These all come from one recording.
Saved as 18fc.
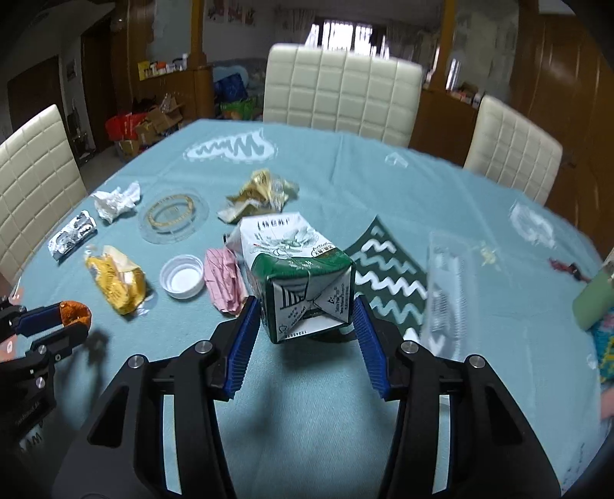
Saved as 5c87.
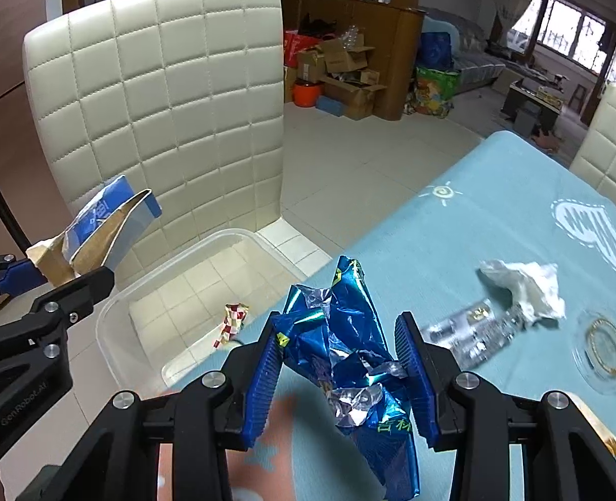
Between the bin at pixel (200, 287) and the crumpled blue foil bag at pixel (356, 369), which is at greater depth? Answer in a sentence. Between the bin at pixel (200, 287) and the crumpled blue foil bag at pixel (356, 369), the more distant from the lens is the bin.
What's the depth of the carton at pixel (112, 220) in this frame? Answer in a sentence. From the look of it, the carton at pixel (112, 220) is 14.8 cm from the camera.
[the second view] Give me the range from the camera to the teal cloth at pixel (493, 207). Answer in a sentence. The range from the camera to the teal cloth at pixel (493, 207) is 28.8 cm.
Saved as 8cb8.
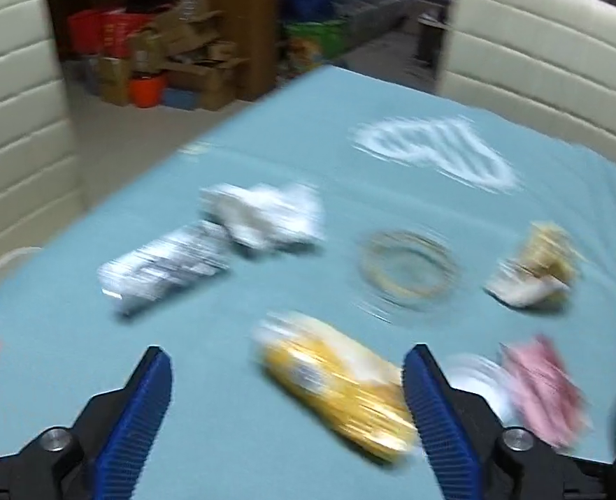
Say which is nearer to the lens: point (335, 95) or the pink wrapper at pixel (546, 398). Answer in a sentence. Measured from the camera, the closer of point (335, 95) and the pink wrapper at pixel (546, 398) is the pink wrapper at pixel (546, 398).
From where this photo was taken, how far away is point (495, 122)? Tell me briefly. The range from the camera to point (495, 122) is 49.3 cm.
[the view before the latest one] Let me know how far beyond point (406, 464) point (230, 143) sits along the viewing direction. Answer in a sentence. Taking point (406, 464) as the reference, point (230, 143) is farther away by 41.2 cm.
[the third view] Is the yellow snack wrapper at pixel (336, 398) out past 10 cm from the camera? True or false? True.
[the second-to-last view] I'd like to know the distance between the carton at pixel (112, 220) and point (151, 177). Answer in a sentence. A string stretched from the carton at pixel (112, 220) to point (151, 177) would measure 32.6 cm.
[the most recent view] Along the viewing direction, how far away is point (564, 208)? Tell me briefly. The camera sees point (564, 208) at a depth of 36.0 cm.
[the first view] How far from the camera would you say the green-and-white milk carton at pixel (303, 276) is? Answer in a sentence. The camera is separated from the green-and-white milk carton at pixel (303, 276) by 10.7 cm.
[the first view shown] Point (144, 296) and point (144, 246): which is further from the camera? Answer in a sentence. Checking point (144, 296) against point (144, 246), the farther from the camera turns out to be point (144, 246).
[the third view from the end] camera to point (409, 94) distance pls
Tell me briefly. The scene depth at point (409, 94) is 44.8 cm.
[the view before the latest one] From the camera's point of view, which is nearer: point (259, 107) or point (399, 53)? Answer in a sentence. For point (259, 107) versus point (399, 53), closer to the camera is point (259, 107).
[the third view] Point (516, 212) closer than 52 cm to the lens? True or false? True.
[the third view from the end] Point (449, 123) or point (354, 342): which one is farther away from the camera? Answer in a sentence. Depth comparison of point (449, 123) and point (354, 342): the farther is point (449, 123).
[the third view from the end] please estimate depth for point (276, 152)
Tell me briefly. The depth of point (276, 152) is 36.8 cm.
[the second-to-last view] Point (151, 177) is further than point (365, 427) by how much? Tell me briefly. The range offset of point (151, 177) beyond point (365, 427) is 34.9 cm.
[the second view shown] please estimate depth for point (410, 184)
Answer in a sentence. Relative to the camera, point (410, 184) sits at a depth of 160.3 cm.
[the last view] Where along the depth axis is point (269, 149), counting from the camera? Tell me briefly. Point (269, 149) lies at roughly 39.0 cm from the camera.
